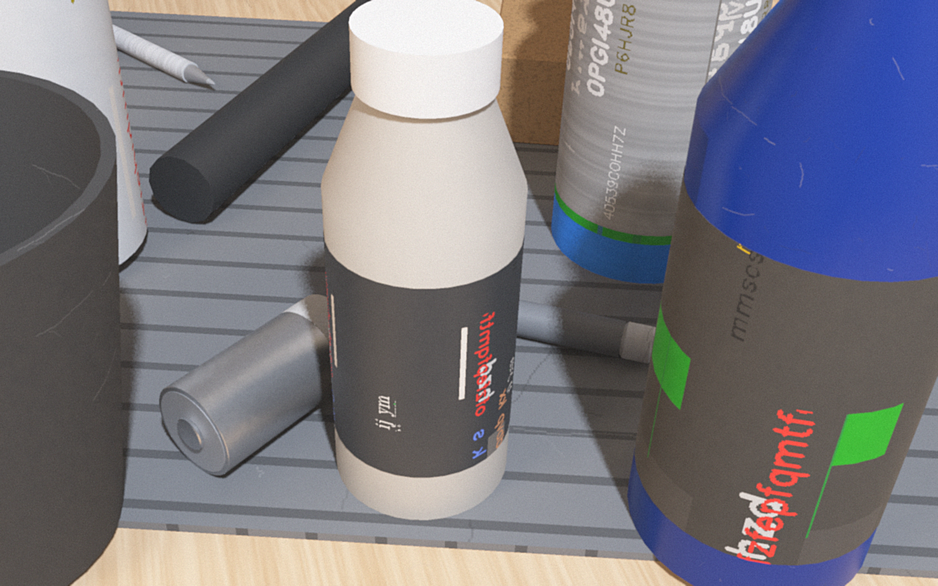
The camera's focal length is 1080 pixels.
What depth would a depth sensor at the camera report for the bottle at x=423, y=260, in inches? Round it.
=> 9 inches
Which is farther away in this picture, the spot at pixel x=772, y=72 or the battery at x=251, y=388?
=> the battery at x=251, y=388
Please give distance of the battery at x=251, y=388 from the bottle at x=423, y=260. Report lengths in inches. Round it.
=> 3 inches
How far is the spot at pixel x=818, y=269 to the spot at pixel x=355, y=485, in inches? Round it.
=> 5 inches
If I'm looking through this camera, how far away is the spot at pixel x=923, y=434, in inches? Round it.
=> 12 inches
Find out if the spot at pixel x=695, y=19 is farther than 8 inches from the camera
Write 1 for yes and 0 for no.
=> 1
